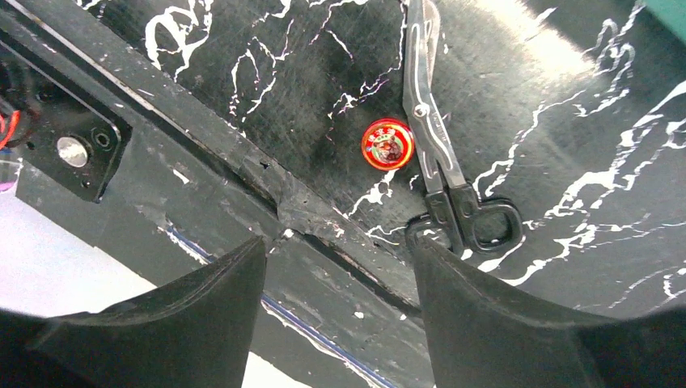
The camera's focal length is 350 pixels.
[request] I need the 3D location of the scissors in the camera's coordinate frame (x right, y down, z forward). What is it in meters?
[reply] 0.060, 0.006, 0.187
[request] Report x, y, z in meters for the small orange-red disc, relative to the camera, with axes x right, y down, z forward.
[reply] 0.021, -0.029, 0.173
